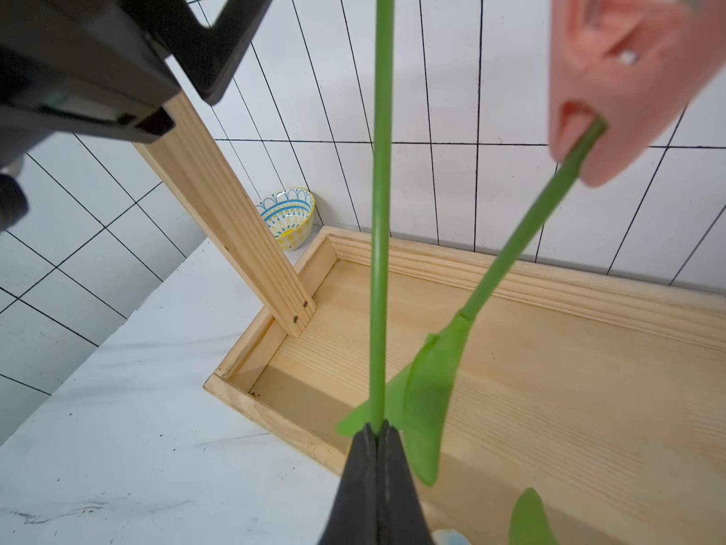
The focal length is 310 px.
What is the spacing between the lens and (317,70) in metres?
0.368

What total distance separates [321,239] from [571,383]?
0.322m

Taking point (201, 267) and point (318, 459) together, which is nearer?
point (318, 459)

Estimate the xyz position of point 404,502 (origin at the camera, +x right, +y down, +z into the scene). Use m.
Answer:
(0.009, 0.046, 0.065)

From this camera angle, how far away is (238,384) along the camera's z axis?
34.3 cm

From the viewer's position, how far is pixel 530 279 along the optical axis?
0.308m

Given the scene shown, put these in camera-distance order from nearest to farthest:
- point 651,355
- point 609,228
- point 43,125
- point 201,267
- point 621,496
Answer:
point 43,125, point 621,496, point 651,355, point 609,228, point 201,267

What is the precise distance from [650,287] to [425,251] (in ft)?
0.696

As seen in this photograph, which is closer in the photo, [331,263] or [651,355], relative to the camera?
[651,355]

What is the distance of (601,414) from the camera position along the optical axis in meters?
0.250

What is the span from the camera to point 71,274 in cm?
49.7

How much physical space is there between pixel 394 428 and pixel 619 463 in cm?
25.4

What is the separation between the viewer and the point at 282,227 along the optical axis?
1.775 ft

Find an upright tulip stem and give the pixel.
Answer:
[380,236]

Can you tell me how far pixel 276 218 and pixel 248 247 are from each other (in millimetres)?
257

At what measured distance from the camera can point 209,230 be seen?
0.267 meters

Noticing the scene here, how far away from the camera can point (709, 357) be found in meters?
0.252

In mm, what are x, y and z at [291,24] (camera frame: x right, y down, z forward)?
(-79, -260, 347)

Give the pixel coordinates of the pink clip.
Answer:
[622, 85]
